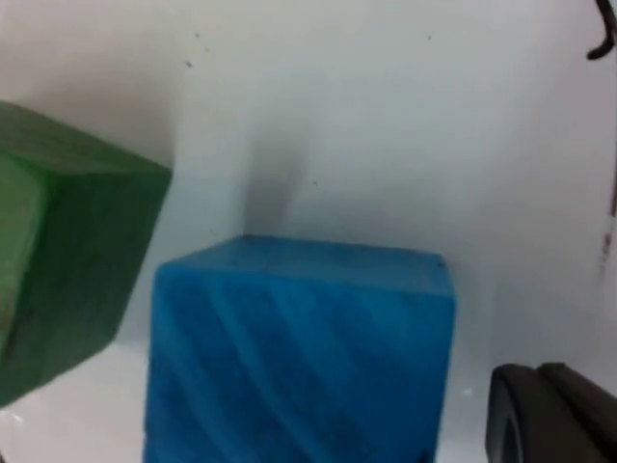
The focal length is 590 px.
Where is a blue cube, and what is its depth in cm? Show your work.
Pixel: (301, 351)
Edge pixels: (151, 349), (449, 349)
Span in pixels = 449 - 151 = 298 px
True span ≈ 5.0 cm
Depth = focal length · true span / span in pixels = 590 · 5.0 / 298 = 9.9 cm
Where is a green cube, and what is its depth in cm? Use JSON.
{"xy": [82, 200], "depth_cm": 11.3}
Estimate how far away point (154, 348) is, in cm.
10.1
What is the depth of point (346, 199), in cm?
14.5
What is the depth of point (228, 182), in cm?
15.0
